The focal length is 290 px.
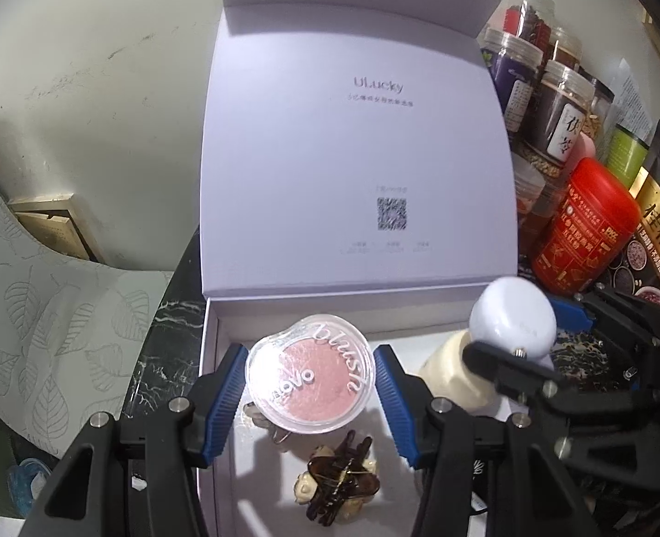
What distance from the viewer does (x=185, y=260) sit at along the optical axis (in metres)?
0.24

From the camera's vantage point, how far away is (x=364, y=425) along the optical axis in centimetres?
16.8

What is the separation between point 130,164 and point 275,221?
16.96 inches

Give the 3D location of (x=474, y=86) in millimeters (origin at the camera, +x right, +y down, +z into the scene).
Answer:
(119, -146, 173)

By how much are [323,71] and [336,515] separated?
0.869 ft

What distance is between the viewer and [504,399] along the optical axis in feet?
0.60

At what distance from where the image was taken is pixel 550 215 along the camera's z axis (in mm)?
233

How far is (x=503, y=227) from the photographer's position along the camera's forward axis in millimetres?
183

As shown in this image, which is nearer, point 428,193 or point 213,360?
point 213,360

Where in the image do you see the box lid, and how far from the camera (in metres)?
[357,162], 0.161 metres

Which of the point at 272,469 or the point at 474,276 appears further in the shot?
the point at 474,276

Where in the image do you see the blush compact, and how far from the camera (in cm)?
(310, 383), 11.1 cm

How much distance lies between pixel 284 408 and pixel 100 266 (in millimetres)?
709

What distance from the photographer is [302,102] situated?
0.505ft

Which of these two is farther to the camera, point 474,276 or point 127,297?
point 127,297

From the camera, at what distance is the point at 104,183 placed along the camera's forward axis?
1.369ft

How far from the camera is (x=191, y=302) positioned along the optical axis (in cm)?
21.6

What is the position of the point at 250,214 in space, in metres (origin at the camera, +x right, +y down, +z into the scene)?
(-0.045, -0.031, 0.153)

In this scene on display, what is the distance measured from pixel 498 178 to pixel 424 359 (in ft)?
0.49
